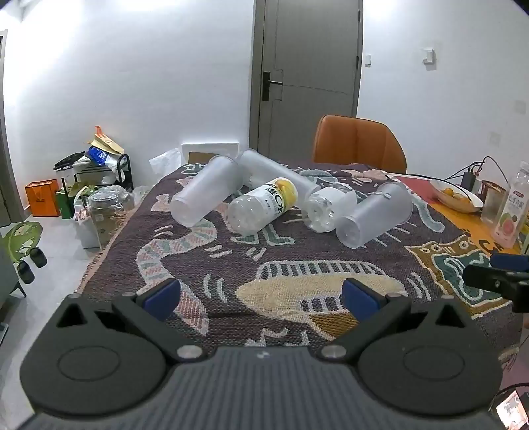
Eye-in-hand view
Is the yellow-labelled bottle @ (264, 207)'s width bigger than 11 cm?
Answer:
No.
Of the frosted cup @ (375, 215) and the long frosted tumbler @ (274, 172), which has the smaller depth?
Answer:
The frosted cup.
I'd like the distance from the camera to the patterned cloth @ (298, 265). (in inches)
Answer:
12.5 in.
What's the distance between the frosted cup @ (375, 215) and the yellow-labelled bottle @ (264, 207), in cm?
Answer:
17.4 cm.
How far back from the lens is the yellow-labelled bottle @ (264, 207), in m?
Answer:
0.358 m.
